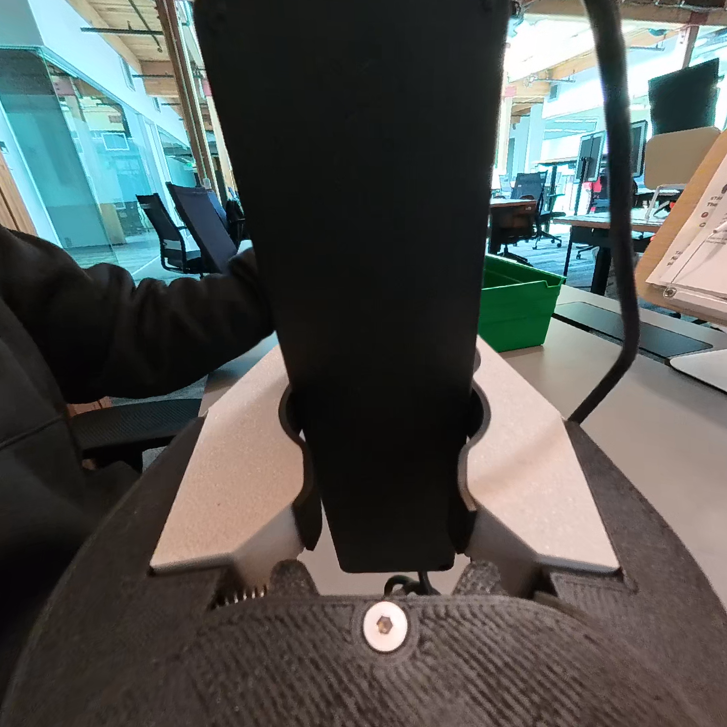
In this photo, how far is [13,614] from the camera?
8.90 inches

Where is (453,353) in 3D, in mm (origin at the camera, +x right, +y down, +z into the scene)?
(22, -2, 90)

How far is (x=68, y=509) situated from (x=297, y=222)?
0.314 metres

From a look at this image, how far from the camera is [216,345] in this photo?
473mm

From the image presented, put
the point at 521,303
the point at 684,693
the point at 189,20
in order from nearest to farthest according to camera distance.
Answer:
the point at 684,693 → the point at 521,303 → the point at 189,20

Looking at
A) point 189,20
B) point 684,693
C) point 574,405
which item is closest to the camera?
point 684,693

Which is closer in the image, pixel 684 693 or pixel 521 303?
pixel 684 693

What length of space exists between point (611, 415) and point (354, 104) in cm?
41.8

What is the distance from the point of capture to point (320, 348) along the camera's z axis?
0.091 meters

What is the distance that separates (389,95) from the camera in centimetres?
6.3

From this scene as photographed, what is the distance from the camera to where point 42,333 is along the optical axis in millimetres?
406

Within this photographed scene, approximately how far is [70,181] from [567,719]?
20.482 ft

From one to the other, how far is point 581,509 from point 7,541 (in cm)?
30.5

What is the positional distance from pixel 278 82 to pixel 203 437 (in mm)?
71

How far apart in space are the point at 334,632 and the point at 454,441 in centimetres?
6.5

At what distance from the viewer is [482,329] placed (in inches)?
19.75

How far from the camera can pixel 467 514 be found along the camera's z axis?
70mm

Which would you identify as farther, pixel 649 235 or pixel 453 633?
pixel 649 235

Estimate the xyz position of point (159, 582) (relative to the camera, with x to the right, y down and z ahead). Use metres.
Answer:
(-0.032, 0.034, 0.060)

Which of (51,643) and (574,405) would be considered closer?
(51,643)

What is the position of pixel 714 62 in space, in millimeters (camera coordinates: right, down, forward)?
(1307, -1120, 1316)

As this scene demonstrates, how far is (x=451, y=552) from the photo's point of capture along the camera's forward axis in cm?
12.9

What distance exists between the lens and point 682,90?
1.456m
